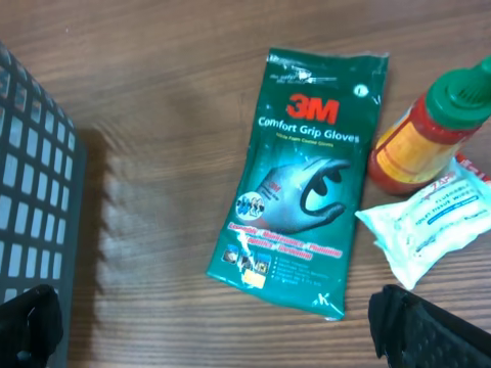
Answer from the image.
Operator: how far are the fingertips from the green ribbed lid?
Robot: Approx. 8.5 in.
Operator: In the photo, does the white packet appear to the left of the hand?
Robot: No.
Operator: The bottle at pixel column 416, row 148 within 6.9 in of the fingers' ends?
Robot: No.
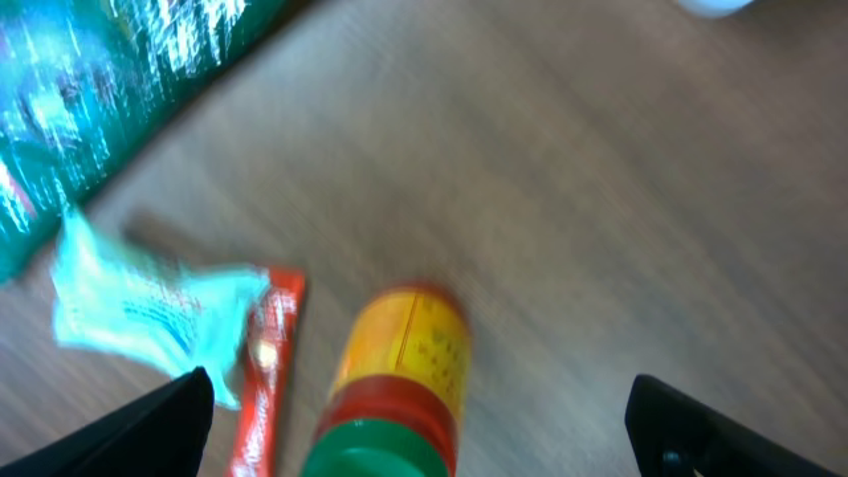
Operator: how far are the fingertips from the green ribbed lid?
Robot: Approx. 2.0 in.
